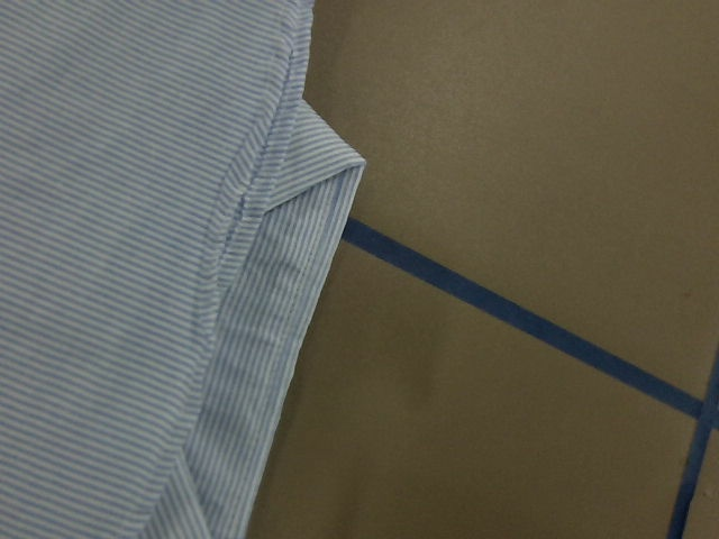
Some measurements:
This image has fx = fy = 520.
From where this photo was taken, how far away is the spot at pixel (619, 170)? Roughly 26.1 centimetres.
How far away from the viewer does the spot at pixel (176, 245) sit? Roughly 18.2 centimetres.
What's the camera depth reading for the spot at pixel (653, 181)? Roughly 26.7 centimetres.
Distance of the spot at pixel (462, 445) from the lens? Roughly 22.1 centimetres.
i need the depth for the spot at pixel (484, 451) Roughly 22.4 centimetres.
What's the z-distance of the spot at pixel (154, 411) from the camera? Roughly 17.5 centimetres.
What is the distance between the camera and the spot at pixel (503, 212)? Roughly 23.6 centimetres.
